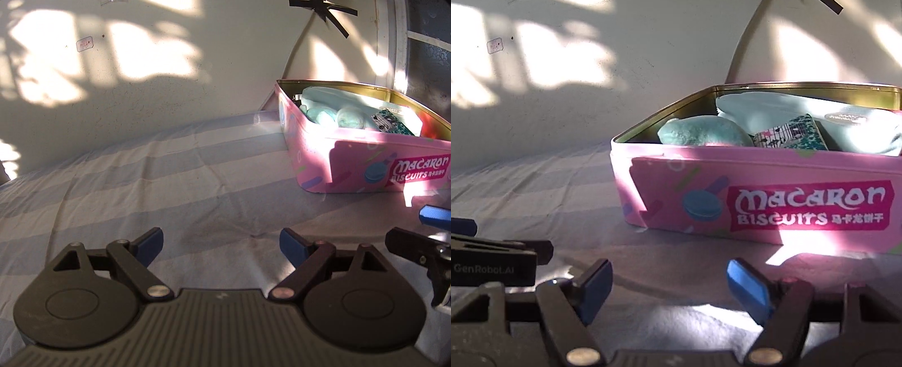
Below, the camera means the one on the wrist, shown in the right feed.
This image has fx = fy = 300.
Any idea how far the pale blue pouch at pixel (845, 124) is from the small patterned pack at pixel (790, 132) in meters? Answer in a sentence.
It comes to 0.060 meters.
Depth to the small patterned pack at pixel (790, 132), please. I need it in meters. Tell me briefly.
Looks like 0.240 meters.
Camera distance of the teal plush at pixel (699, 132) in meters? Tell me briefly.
Roughly 0.228 meters.
